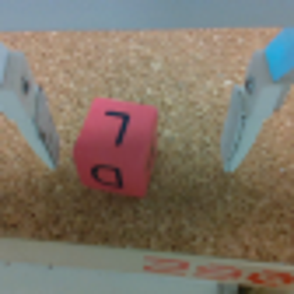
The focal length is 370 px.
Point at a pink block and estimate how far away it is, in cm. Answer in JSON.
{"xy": [113, 152], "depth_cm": 17.7}
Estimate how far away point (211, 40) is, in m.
0.281
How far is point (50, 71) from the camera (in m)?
0.255
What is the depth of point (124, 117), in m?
0.187
